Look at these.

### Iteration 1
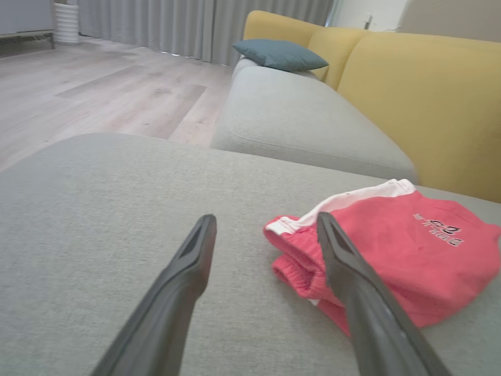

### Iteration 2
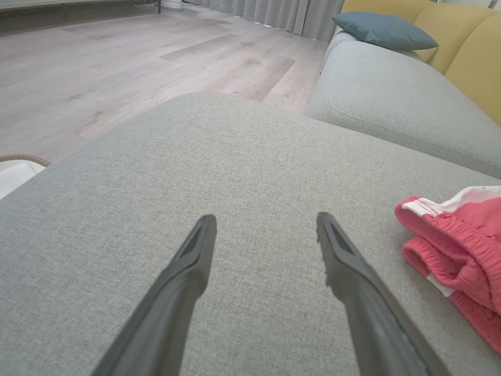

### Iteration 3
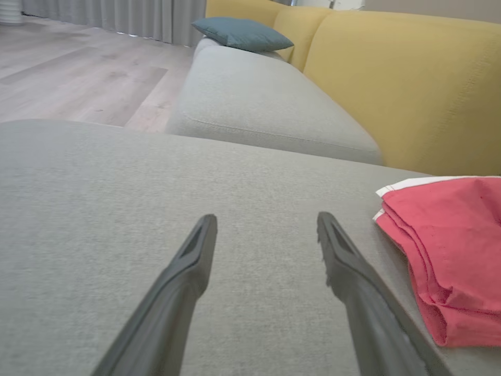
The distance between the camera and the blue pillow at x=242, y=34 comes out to 148.5 cm.
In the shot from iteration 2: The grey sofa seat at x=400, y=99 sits 61.5 cm from the camera.
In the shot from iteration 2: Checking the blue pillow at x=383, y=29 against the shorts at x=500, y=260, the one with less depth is the shorts.
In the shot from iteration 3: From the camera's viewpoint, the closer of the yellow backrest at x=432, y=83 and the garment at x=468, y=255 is the garment.
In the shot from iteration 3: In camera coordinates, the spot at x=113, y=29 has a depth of 314.8 cm.
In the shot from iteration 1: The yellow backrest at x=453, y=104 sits 64.1 cm from the camera.
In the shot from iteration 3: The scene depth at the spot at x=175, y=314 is 6.6 cm.
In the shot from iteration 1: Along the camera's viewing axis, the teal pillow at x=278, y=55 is 154.1 cm out.
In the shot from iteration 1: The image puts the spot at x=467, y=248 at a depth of 26.0 cm.
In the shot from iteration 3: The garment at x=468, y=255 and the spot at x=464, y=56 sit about 55.6 cm from each other.
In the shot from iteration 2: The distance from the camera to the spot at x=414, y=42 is 139.8 cm.
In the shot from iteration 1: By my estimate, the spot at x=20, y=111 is 123.9 cm from the camera.
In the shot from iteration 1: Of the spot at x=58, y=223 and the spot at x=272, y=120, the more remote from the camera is the spot at x=272, y=120.
